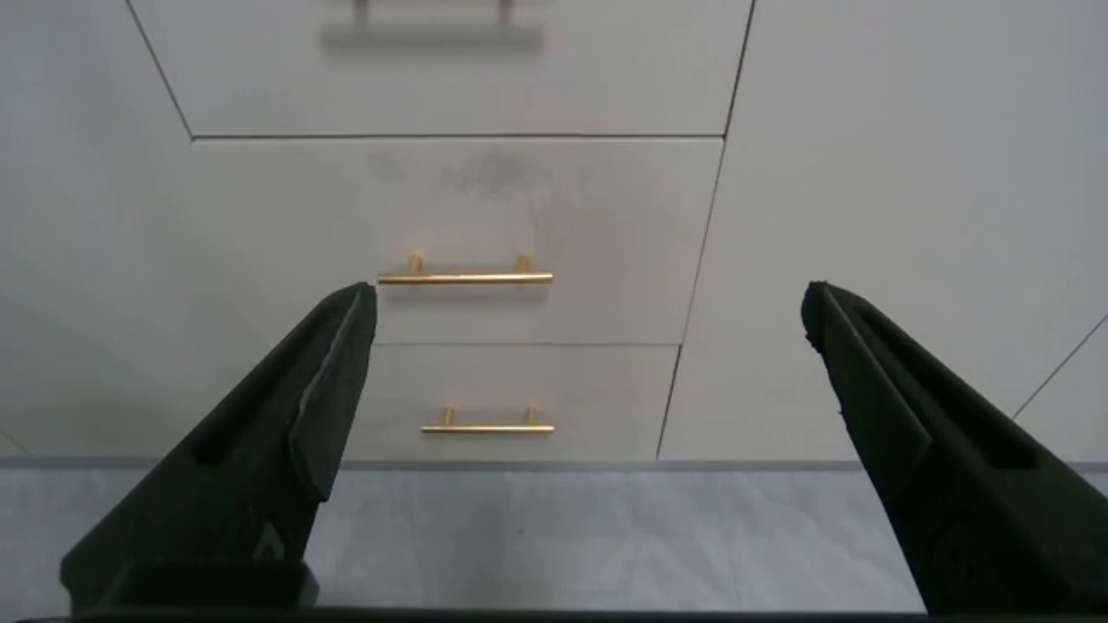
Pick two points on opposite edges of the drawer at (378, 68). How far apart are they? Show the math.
Physical span ≈ 38.1 cm
Opposite edges: (163, 68), (736, 68)
Span in the image = 736 − 163 = 573 px
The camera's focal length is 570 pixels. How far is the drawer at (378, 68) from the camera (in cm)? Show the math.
Distance = focal length × physical span / span in the image = 570 × 38.1 / 573 = 37.9 cm
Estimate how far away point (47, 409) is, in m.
0.639
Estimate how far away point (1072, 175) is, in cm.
42.8
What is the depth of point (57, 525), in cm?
72.1
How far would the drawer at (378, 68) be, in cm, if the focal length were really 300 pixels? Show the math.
Distance = focal length × physical span / span in the image = 300 × 38.1 / 573 = 19.9 cm
